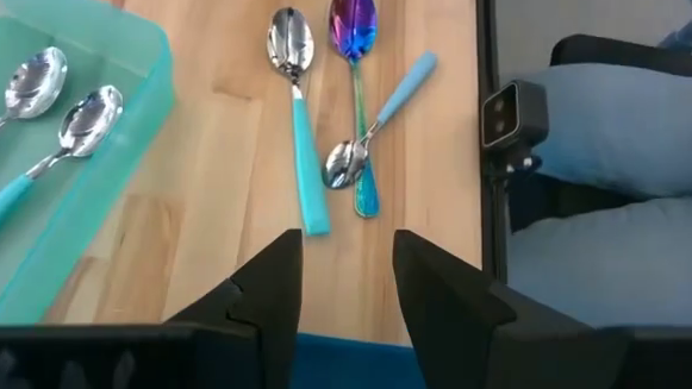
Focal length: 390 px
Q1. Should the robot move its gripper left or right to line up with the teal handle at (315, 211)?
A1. Left.

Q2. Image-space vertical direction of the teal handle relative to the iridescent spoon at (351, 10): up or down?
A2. Down.

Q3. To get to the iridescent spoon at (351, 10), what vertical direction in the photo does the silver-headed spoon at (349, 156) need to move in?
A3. Up.

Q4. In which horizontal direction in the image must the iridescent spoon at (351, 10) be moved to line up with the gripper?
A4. Left.

